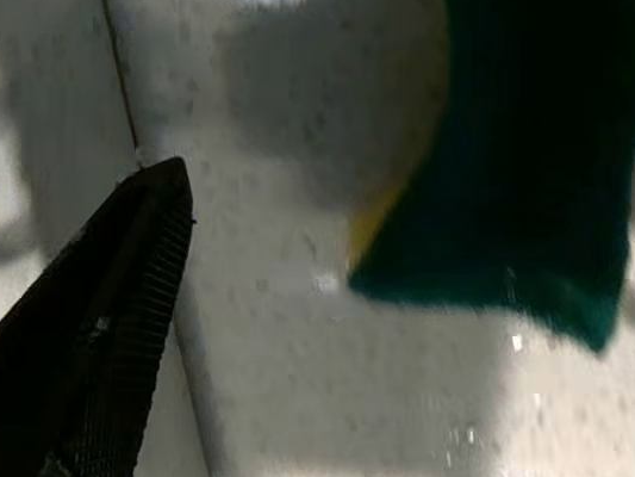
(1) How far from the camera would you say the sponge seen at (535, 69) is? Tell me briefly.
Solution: The camera is separated from the sponge seen at (535, 69) by 14.9 centimetres.
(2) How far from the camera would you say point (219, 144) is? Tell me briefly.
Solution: Seen from the camera, point (219, 144) lies at a depth of 17.2 centimetres.
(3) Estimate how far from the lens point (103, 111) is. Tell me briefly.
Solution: The camera sees point (103, 111) at a depth of 16.5 centimetres.
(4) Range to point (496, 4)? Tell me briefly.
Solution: From where the picture was taken, point (496, 4) is about 14.6 centimetres away.
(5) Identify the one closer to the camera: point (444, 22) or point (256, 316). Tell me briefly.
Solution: Comparing point (444, 22) and point (256, 316), the smaller distance from the camera belongs to point (444, 22).
